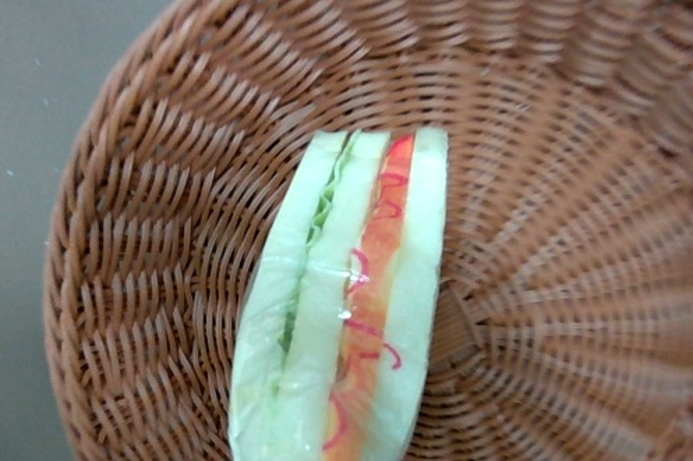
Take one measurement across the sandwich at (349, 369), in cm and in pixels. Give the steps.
Physical span ~ 4.8 cm
Edges: (234, 354), (424, 380)
Span in the image = sqrt((424 - 234)**2 + (380 - 354)**2) = 192 px
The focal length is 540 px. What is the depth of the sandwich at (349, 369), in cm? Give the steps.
Distance from the camera = focal length * physical span / span in the image = 540 * 4.8 / 192 = 13.5 cm
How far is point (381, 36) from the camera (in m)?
0.20
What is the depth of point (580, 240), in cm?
20.8
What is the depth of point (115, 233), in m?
0.21
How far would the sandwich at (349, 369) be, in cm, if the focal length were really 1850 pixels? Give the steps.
Distance from the camera = focal length * physical span / span in the image = 1850 * 4.8 / 192 = 46.2 cm
